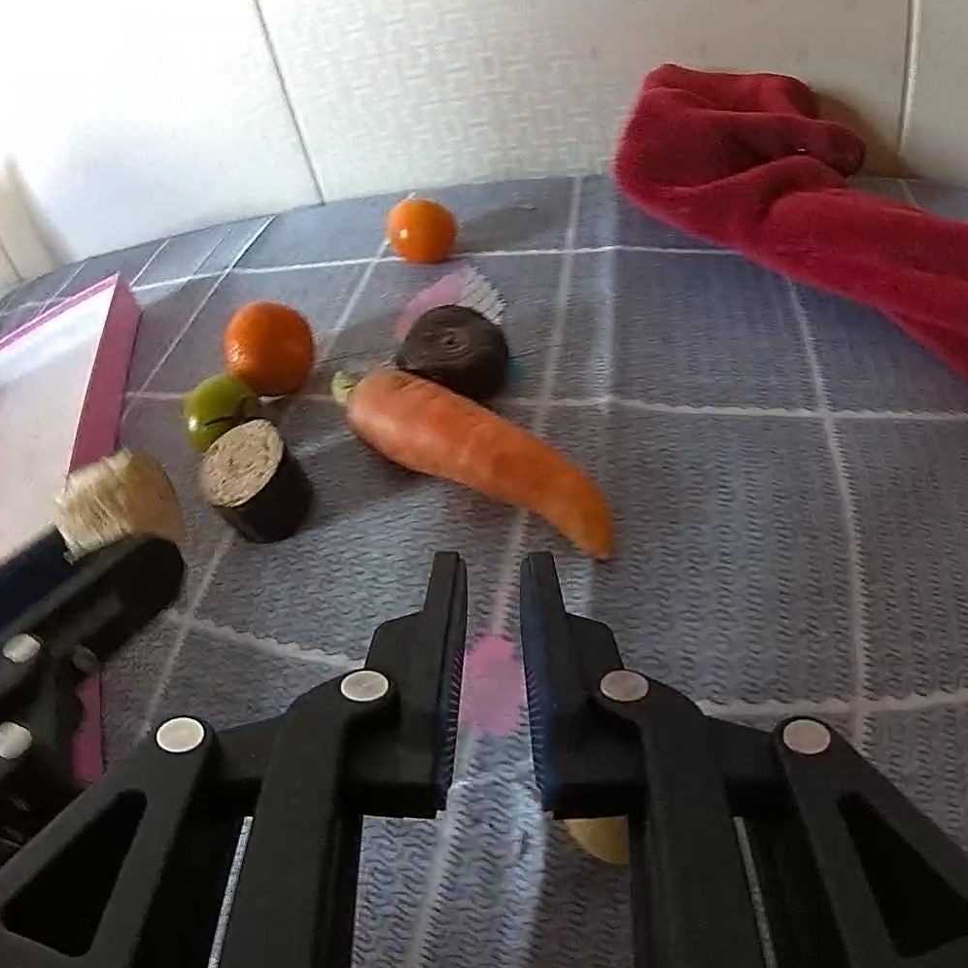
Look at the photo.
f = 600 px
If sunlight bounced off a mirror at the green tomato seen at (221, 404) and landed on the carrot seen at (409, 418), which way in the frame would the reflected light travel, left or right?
right
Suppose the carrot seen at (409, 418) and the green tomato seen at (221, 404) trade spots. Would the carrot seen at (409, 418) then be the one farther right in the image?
no
